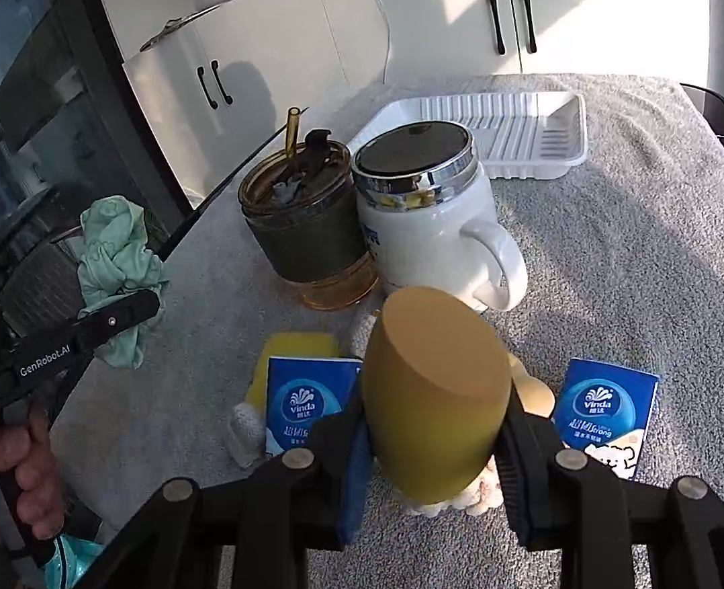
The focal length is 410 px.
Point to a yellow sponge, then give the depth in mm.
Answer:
[434,390], 84 mm

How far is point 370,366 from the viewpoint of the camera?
96mm

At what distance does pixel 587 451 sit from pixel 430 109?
0.501m

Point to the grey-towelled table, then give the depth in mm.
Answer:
[666, 242], 264 mm

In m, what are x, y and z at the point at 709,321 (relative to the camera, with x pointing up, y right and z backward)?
(-0.021, 0.231, -0.204)

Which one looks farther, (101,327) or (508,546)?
(101,327)

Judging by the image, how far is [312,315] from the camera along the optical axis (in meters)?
0.337

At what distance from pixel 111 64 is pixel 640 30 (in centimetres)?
145.3

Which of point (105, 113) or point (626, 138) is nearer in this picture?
point (626, 138)

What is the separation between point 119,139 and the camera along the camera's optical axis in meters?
1.148

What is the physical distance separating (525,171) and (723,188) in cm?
21.0

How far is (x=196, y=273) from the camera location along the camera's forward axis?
0.445 metres

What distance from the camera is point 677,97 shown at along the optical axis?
421 millimetres

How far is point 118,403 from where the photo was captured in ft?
1.118

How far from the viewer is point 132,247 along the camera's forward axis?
236mm

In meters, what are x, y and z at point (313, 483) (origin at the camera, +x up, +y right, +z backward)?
(-0.038, -0.011, -0.078)

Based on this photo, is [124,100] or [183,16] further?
[124,100]

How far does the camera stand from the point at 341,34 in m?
0.756

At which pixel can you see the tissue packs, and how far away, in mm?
(606, 410), 176 mm

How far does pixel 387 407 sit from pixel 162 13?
152.7 centimetres
